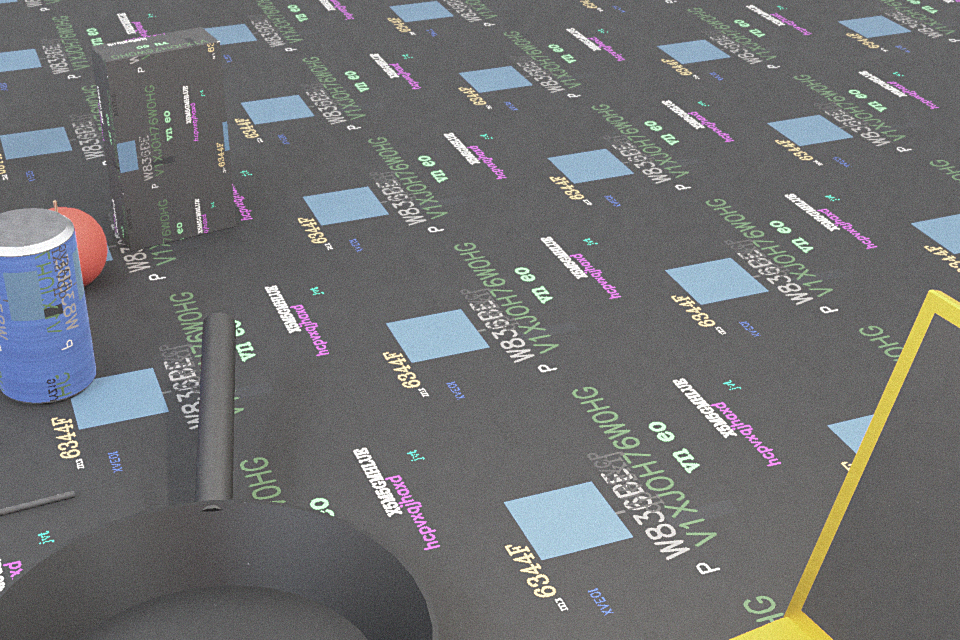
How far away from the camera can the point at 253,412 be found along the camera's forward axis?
1000mm

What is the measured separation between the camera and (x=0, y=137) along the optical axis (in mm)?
1404

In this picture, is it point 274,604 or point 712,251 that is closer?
point 274,604

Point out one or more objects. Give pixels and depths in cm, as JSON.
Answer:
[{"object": "box", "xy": [165, 136], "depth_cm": 117.1}]

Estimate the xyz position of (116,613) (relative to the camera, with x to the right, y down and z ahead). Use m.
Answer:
(-0.203, 0.164, 0.818)

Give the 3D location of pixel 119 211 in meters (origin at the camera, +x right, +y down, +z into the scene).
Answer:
(-0.296, -0.089, 1.201)

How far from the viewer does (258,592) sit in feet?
2.74

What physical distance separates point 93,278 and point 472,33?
2.204 feet

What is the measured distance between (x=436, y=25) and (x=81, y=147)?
1.575 ft

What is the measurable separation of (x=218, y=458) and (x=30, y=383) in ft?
0.65

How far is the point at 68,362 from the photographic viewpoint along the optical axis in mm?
996

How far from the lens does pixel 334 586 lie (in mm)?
823

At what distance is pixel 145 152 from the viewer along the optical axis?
3.835 feet

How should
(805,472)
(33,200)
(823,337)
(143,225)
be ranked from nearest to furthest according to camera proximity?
(805,472), (823,337), (143,225), (33,200)

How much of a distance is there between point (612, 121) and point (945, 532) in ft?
2.58

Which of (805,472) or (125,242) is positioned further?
(125,242)

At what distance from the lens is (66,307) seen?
3.210ft

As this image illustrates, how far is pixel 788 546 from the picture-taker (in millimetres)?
878
